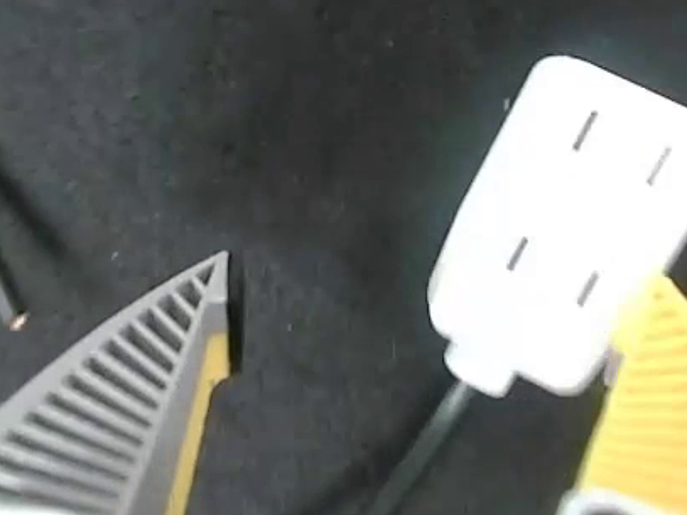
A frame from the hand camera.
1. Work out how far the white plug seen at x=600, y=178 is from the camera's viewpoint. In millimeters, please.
120 millimeters
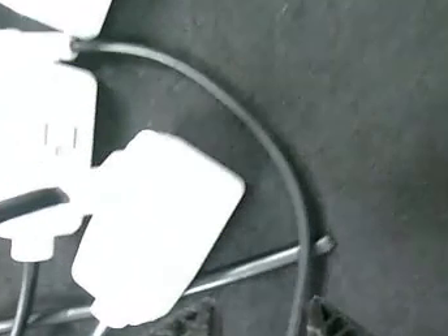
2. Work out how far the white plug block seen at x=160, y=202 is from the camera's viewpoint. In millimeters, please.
158 millimeters
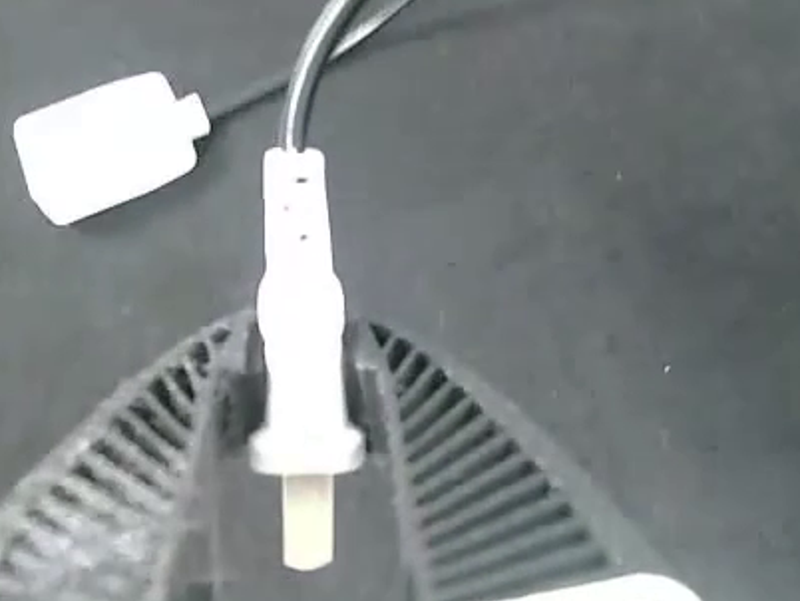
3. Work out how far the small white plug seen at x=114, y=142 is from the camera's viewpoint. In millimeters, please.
270 millimeters
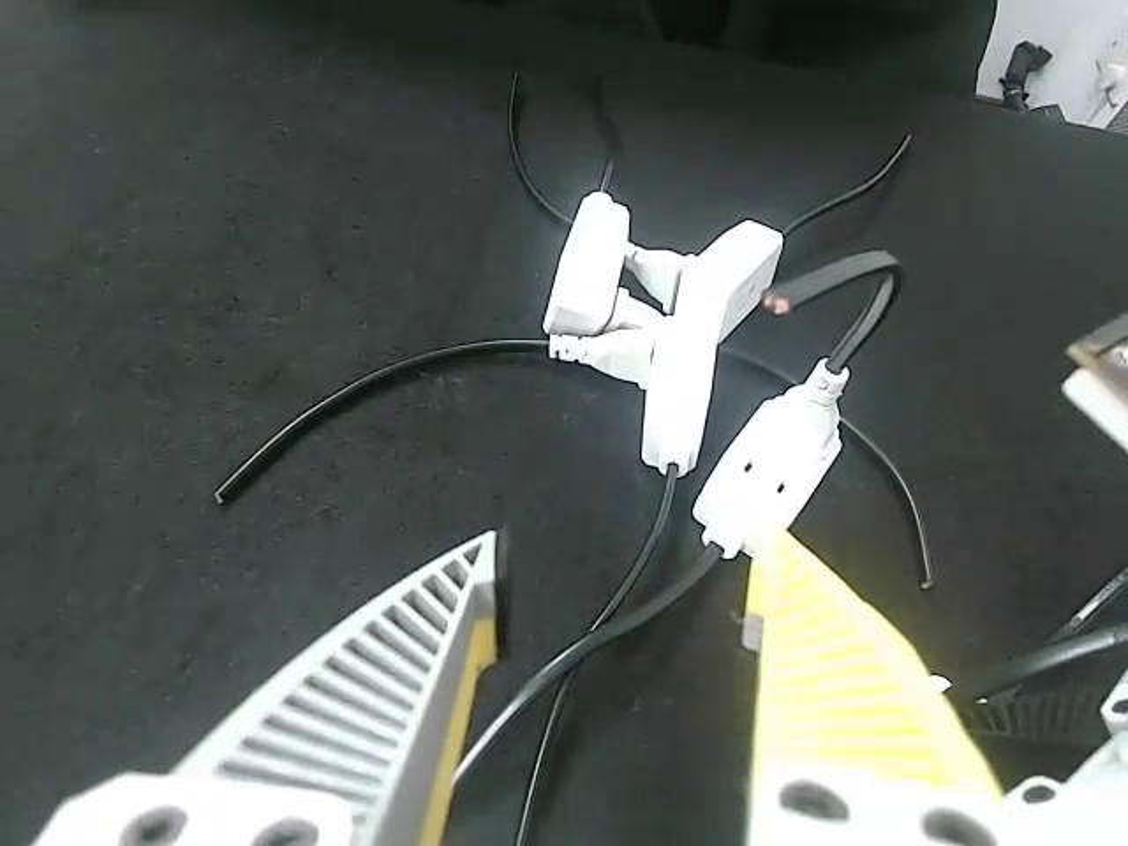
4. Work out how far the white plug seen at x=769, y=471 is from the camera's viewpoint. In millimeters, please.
253 millimeters
